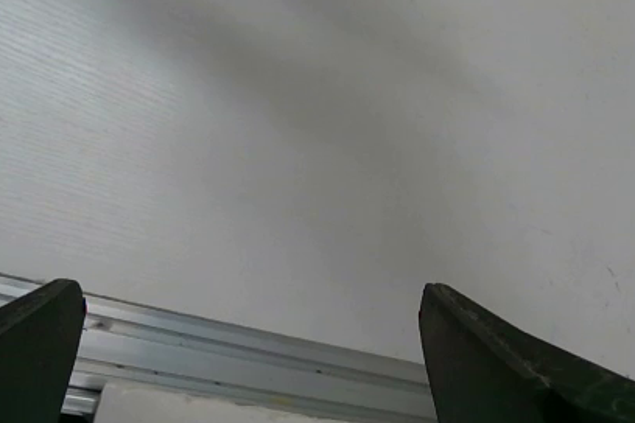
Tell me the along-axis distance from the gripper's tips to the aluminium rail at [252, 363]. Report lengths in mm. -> Roughly 127 mm.
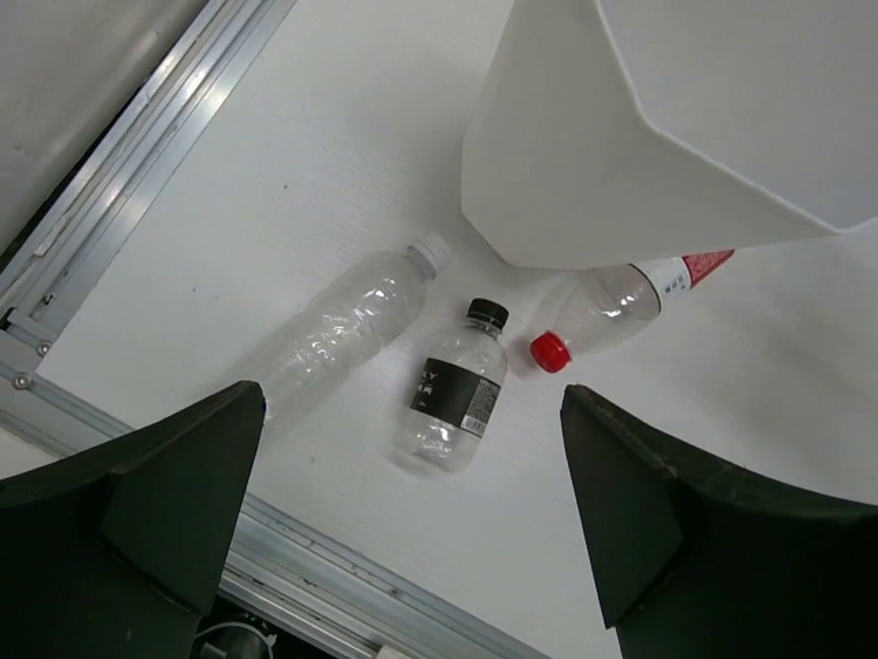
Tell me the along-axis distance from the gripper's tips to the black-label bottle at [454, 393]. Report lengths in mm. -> Roughly 137 mm.
